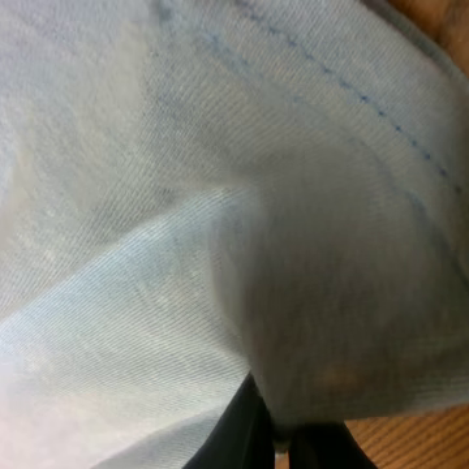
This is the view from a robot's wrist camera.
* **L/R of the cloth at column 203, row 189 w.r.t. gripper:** left
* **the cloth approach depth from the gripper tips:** 1.4 centimetres
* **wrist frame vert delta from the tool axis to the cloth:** 4.2 centimetres up
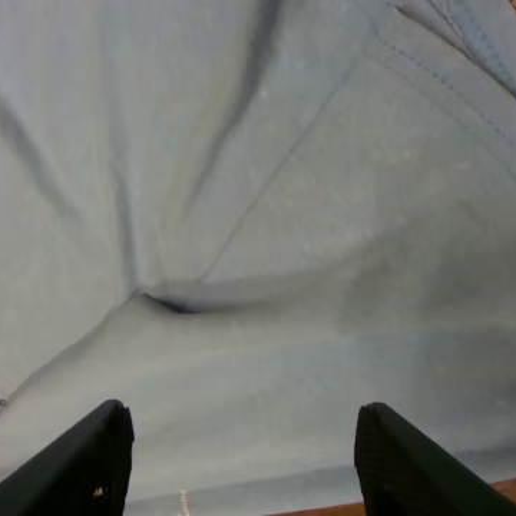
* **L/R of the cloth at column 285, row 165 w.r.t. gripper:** right
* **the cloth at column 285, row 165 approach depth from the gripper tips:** 11.3 centimetres
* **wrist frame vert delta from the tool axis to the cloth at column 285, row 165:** 2.7 centimetres up
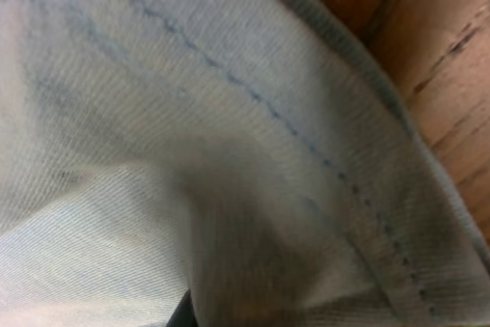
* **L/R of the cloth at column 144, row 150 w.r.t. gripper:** left
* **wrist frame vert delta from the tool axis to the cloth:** 4.7 centimetres up
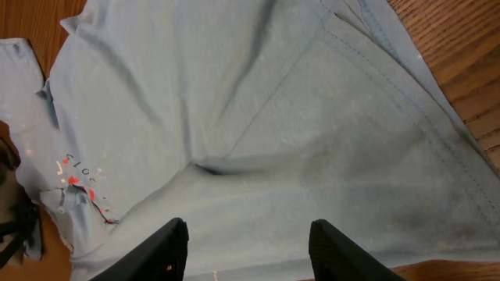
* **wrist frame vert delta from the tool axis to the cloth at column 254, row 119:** 0.1 centimetres up
